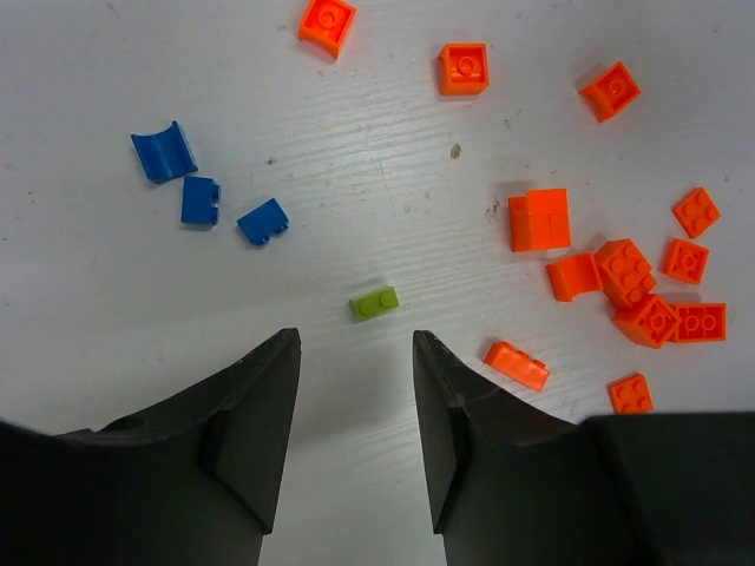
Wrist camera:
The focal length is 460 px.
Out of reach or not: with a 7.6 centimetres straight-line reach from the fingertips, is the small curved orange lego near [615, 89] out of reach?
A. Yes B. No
A
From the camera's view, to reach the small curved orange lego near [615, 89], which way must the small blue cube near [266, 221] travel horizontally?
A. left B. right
B
